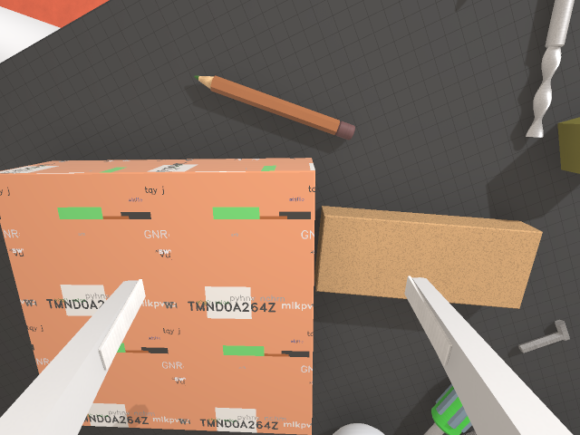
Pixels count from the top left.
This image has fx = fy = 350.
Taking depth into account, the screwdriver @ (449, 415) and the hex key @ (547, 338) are 10.0 cm apart.
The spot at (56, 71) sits 24.0 cm from the camera.
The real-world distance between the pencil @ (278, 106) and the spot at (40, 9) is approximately 124.8 cm.
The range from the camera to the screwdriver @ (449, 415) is 28.9 cm.
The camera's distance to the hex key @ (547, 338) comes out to 28.7 cm.
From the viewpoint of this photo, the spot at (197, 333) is 22.9 cm away.
